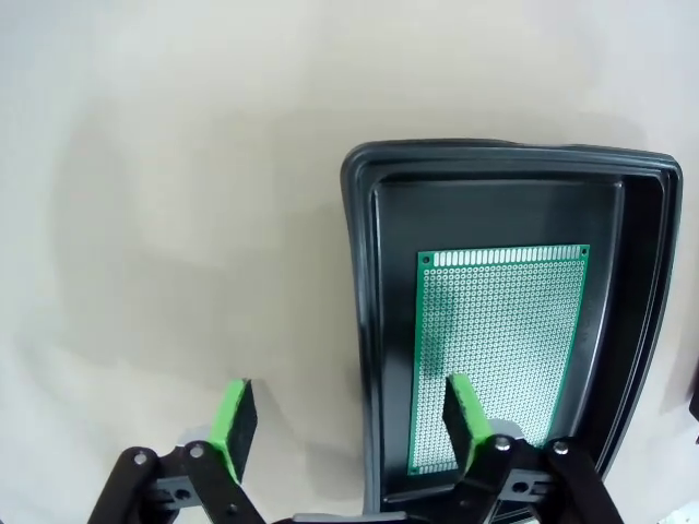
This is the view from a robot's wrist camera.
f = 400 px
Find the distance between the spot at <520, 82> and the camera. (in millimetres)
130

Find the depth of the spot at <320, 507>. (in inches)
7.5

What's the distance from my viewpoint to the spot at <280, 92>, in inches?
5.0

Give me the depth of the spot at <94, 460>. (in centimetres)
17.2

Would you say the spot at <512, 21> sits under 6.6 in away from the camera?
Yes

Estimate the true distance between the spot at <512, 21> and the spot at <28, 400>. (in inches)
11.7

